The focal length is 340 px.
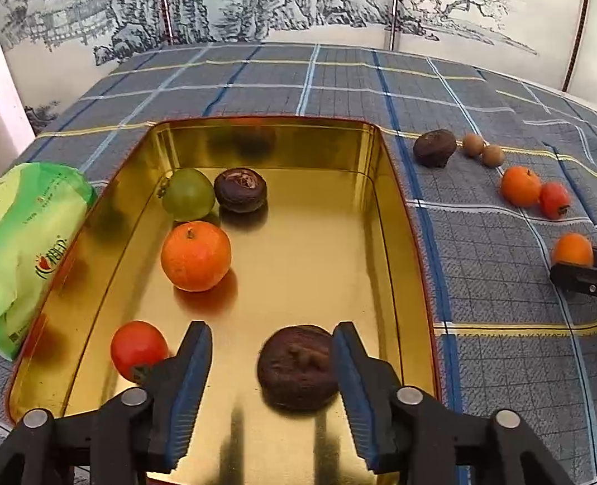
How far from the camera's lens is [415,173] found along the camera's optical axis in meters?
0.29

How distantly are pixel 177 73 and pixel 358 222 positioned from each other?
40.8 cm

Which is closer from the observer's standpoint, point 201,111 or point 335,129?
point 335,129

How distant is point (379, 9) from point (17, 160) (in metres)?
0.72

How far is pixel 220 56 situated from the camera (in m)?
0.52

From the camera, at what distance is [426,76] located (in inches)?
18.63

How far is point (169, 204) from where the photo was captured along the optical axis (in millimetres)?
217

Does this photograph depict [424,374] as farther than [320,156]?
No

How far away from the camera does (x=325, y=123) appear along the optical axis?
9.72 inches

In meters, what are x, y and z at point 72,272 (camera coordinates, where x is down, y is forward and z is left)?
(0.016, 0.155, 0.120)

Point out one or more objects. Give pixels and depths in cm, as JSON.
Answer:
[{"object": "red toffee tin", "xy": [398, 220], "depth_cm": 18.9}, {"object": "green fruit", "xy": [189, 194], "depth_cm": 21.8}, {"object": "green-and-white plastic bag", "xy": [7, 249], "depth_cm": 15.4}, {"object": "red persimmon", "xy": [138, 348], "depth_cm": 14.0}, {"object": "mandarin", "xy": [195, 255], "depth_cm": 17.8}]

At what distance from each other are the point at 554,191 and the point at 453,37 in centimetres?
58.4

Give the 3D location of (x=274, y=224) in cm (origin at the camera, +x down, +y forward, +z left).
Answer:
(-1.3, 23.8, 1.7)

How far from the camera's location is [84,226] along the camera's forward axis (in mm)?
165

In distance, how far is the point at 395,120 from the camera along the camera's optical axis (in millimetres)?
354

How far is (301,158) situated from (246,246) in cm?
9.3

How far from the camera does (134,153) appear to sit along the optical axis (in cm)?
21.6

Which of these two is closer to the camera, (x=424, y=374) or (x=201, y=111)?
(x=424, y=374)
